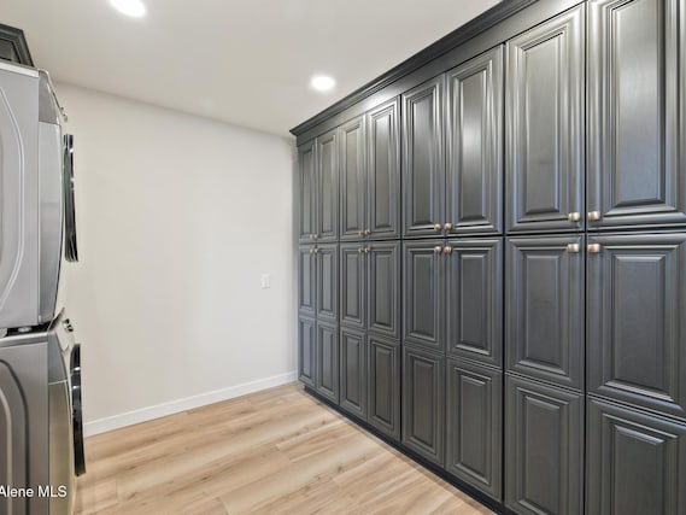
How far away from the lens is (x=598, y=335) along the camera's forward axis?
4.66ft

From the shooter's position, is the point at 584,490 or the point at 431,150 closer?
the point at 584,490

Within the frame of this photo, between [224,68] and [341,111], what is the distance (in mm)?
914

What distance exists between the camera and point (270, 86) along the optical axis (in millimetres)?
2384

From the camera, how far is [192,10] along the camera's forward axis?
1.62 m

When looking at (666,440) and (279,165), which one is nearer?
(666,440)

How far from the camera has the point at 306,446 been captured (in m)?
2.35

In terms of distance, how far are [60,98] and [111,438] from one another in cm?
240

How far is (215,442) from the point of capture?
7.84ft

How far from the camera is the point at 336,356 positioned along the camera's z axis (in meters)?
2.79

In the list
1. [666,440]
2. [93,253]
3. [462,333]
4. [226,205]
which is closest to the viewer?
[666,440]

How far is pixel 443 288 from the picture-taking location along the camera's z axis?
1.97 m

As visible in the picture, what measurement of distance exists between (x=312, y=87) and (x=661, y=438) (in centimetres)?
254

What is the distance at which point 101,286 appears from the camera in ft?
8.07

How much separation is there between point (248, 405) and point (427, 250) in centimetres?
207

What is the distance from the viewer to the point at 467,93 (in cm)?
184

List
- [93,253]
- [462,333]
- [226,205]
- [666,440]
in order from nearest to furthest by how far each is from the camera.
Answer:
[666,440] → [462,333] → [93,253] → [226,205]

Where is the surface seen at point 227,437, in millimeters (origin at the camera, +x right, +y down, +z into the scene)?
(-837, 1294, 2454)

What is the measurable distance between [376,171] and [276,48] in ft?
3.14

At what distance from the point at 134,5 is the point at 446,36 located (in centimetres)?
156

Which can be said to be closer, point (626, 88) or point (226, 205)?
point (626, 88)

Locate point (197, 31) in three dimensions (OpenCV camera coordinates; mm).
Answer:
(-767, -1180, 1779)

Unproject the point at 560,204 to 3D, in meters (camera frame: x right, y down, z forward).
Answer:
(0.91, -0.22, 1.51)
